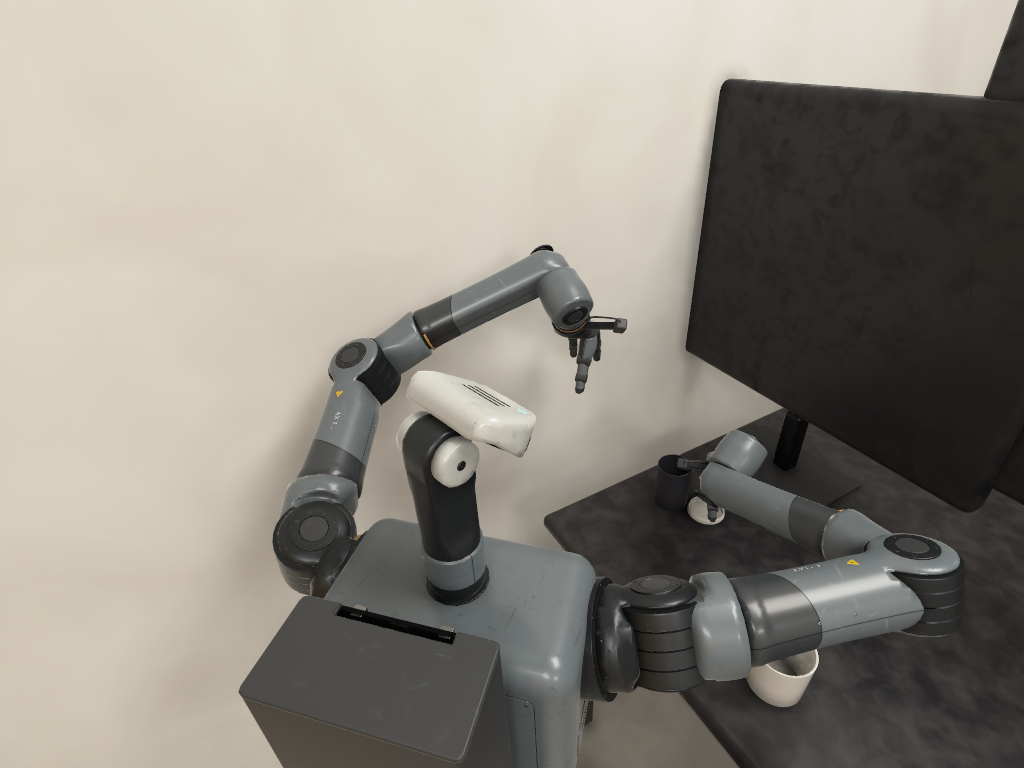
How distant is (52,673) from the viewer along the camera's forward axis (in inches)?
39.50

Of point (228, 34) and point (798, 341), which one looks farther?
point (798, 341)

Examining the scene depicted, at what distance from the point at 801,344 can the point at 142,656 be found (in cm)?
141.6

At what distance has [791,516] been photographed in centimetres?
78.6

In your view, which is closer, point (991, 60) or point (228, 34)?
point (228, 34)

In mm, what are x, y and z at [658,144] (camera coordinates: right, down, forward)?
(287, -469, 1107)

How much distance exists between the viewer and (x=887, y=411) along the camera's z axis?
1.01 meters

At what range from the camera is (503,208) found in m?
1.01

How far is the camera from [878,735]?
826 millimetres

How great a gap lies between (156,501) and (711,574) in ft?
2.88

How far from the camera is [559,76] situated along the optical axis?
3.104 ft

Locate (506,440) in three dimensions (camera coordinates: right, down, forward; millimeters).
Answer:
(-5, 48, 479)

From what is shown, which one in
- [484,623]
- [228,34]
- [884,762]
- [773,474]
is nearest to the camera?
[484,623]

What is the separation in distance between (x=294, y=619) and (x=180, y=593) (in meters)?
0.75

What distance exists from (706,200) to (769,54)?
0.29m

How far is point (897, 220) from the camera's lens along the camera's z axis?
2.957 feet

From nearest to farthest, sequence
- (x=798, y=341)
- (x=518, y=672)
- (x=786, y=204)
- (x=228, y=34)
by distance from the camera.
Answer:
1. (x=518, y=672)
2. (x=228, y=34)
3. (x=786, y=204)
4. (x=798, y=341)

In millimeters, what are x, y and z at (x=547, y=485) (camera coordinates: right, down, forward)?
(90, 256, 1426)

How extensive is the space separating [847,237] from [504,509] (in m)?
0.92

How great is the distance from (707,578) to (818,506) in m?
0.26

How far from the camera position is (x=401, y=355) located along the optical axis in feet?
2.93

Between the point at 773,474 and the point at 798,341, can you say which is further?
the point at 773,474

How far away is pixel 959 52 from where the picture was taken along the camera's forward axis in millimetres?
1422
